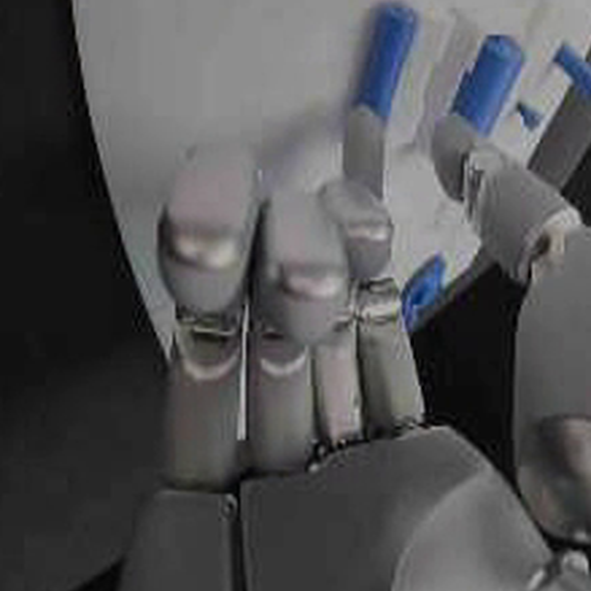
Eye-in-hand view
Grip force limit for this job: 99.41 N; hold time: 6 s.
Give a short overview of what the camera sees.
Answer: A grey robotic hand with jointed fingers fills much of the view, reaching over a pale surface. Several blue pieces are near the fingertips and toward the upper right, and the area on the left is dark.
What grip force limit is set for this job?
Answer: 99.41 N
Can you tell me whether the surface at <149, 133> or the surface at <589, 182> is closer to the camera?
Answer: The surface at <149, 133>
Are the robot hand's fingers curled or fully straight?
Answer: They're curled.
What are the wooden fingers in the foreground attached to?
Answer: They aren't wooden; they're grey robotic fingers, attached to a grey robotic palm.
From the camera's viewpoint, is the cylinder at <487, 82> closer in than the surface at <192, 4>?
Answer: Nope
